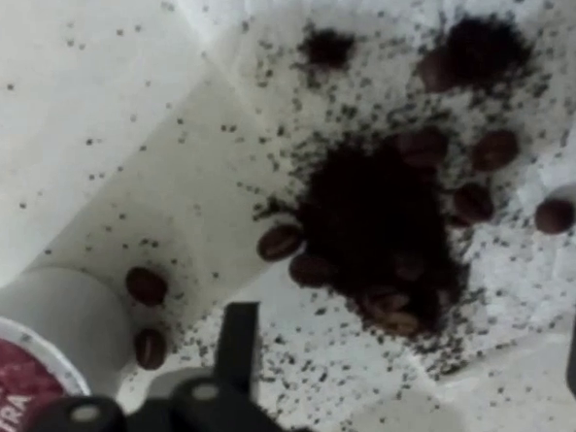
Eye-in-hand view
range to the point at (268,87) ... 15.9 cm
depth at the point at (35,56) ... 16.2 cm
range to the point at (543,312) ... 16.6 cm
the point at (379,34) depth (from camera) ... 15.4 cm
sensor-to-point at (31,289) distance ... 15.5 cm
the point at (543,312) ↔ the point at (31,289) distance ... 11.7 cm
real distance the point at (494,276) to the point at (268,87) ... 6.7 cm
